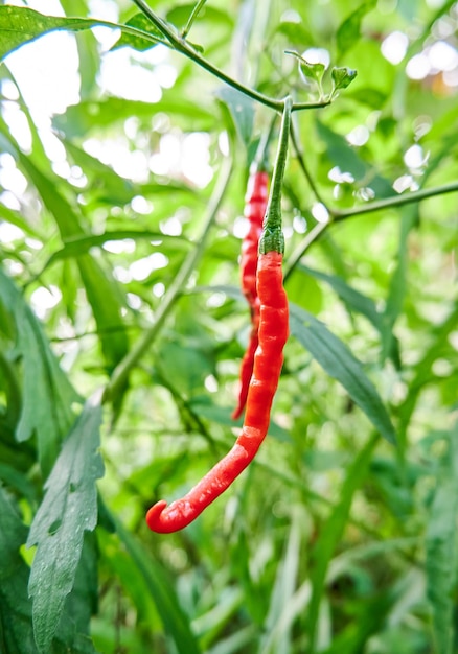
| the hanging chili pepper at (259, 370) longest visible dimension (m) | 0.149 |
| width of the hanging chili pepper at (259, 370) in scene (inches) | 0.3 |
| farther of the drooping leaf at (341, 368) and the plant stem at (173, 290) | plant stem |
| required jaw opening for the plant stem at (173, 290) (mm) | 6 |
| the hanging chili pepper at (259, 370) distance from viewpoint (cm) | 34.2 |
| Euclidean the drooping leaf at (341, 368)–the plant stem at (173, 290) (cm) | 12.1 |
